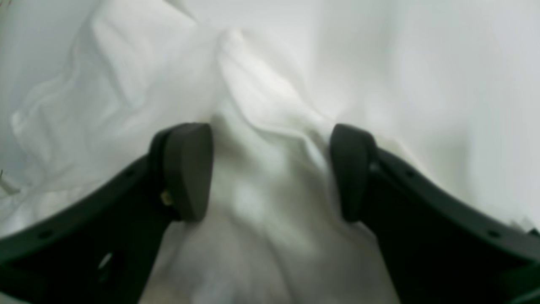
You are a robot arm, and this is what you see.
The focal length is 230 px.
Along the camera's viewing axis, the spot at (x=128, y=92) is 13.1 centimetres out.
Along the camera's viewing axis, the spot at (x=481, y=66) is 10.5 centimetres out.
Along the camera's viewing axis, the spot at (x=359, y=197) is 7.9 centimetres out.
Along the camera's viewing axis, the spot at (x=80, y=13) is 18.8 centimetres out.
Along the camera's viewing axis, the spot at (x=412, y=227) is 6.4 centimetres out.
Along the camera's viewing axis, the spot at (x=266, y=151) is 10.4 centimetres out.
